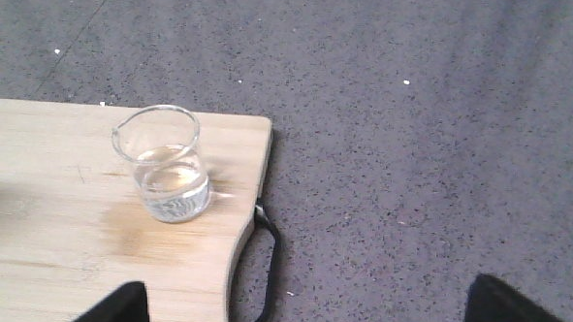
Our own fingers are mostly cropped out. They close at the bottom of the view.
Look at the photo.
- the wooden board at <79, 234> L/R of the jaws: left
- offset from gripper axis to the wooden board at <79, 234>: 0.145 m left / 0.065 m down
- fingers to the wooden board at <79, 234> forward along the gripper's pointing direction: 0.173 m
